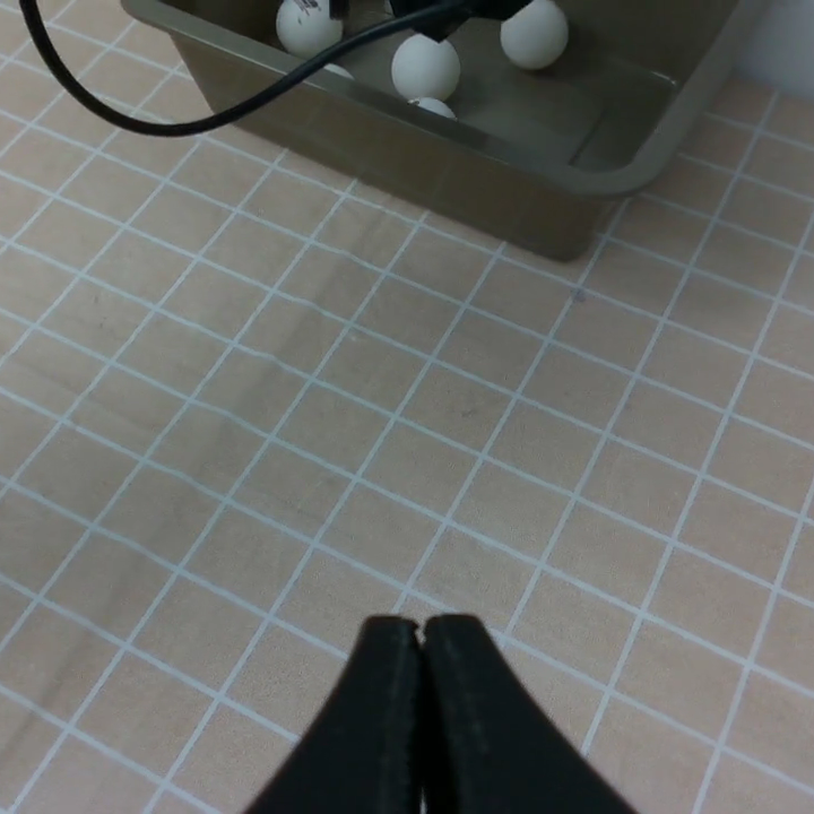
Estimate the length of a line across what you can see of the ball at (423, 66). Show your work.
Actual size ≈ 4.0 cm
Edge pixels: (391, 66), (460, 68)
Size in pixels = sqrt((460 - 391)^2 + (68 - 66)^2) = 69 px
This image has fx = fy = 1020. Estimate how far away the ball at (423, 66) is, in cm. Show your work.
Depth = focal length * actual size / size in pixels = 1020 * 4.0 / 69 = 59.1 cm
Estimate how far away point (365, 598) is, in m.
0.46
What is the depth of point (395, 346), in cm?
53.0
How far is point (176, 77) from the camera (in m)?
0.64
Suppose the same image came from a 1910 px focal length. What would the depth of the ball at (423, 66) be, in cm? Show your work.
Depth = focal length * actual size / size in pixels = 1910 * 4.0 / 69 = 110.7 cm
